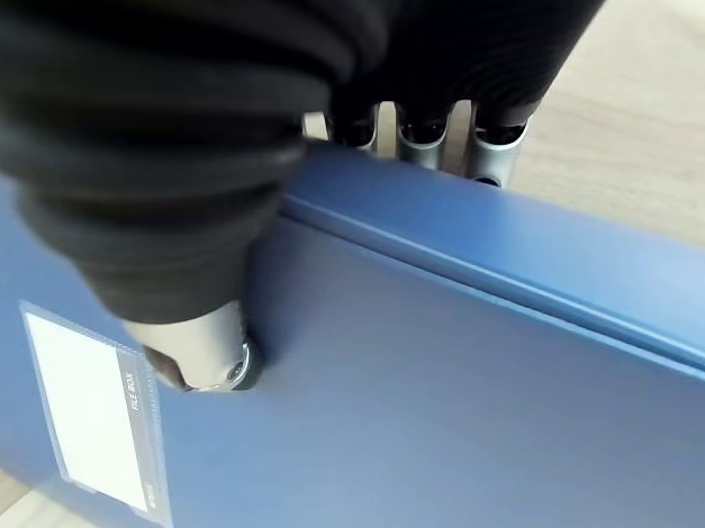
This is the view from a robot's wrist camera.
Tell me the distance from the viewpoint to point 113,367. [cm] 11.8 centimeters
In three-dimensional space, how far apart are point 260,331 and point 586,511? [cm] 9.5 centimeters
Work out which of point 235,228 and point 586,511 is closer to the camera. point 235,228
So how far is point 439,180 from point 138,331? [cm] 8.4 centimeters
